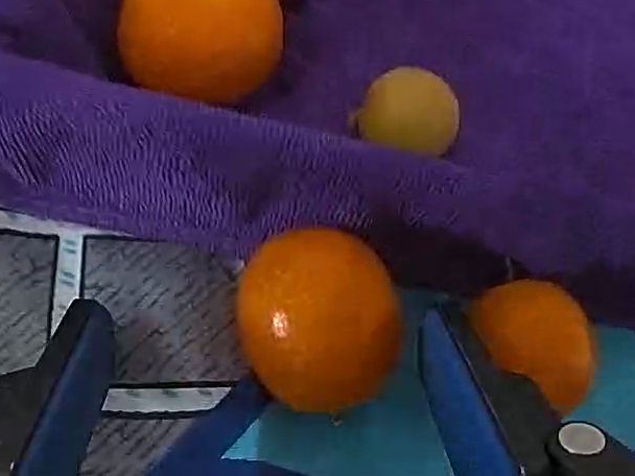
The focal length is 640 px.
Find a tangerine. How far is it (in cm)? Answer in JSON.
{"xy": [320, 327], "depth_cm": 11.1}
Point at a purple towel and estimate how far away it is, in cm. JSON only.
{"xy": [569, 1], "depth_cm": 22.8}
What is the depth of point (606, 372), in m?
0.14
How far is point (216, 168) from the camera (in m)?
0.12
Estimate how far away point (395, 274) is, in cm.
13.4
